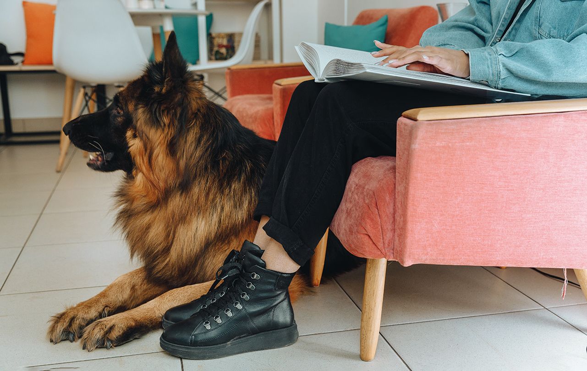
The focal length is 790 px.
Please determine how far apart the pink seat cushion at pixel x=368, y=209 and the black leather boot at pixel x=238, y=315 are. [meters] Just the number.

0.34

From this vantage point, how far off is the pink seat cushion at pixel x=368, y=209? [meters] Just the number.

1.49

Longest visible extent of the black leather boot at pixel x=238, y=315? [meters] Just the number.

0.29

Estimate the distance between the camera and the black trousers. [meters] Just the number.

1.53

